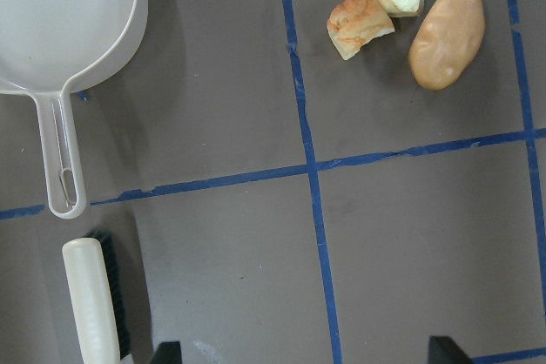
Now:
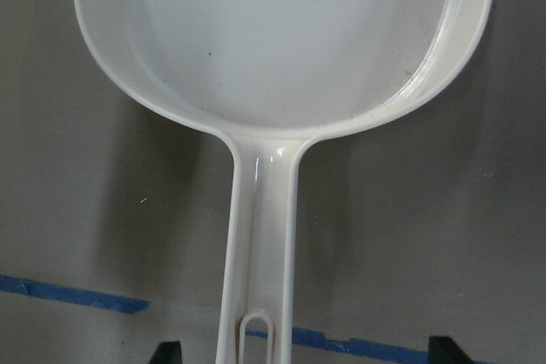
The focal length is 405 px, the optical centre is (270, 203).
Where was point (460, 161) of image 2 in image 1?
[179, 73]
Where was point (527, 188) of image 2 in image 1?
[219, 75]
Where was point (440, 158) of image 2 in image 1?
[169, 75]
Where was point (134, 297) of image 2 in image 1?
[37, 203]
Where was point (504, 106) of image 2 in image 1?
[193, 36]
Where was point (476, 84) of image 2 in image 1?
[174, 29]
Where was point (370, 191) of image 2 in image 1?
[139, 105]
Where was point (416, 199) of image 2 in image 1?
[164, 101]
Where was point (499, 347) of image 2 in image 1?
[233, 165]
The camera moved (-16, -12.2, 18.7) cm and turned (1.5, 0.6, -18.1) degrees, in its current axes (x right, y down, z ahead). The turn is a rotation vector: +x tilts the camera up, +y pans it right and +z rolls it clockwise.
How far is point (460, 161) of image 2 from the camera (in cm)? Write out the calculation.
Same point in image 1: (179, 73)
Lens distortion: small
With the camera's turn undone = (179, 73) rotated by (-1.5, -0.6, 18.1) degrees = (218, 62)
Parallax in x = 218 - 460 = -242 px
Pixels from centre = 218 - 270 = -52 px
Depth = (focal length * move right - pixels from centre * move ahead) / parallax = (405 * (-16) - (-52) * 18.7) / (-242) = (-6480 - (-972.4)) / (-242) = -5507.6 / (-242) = 22.8 cm
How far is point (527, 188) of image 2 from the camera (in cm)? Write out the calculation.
Same point in image 1: (219, 75)
Lens distortion: small
With the camera's turn undone = (219, 75) rotated by (-1.5, -0.6, 18.1) degrees = (256, 76)
Parallax in x = 256 - 527 = -271 px
Pixels from centre = 256 - 270 = -14 px
Depth = (focal length * move right - pixels from centre * move ahead) / parallax = (405 * (-16) - (-14) * 18.7) / (-271) = (-6480 - (-261.8)) / (-271) = -6218.2 / (-271) = 22.9 cm
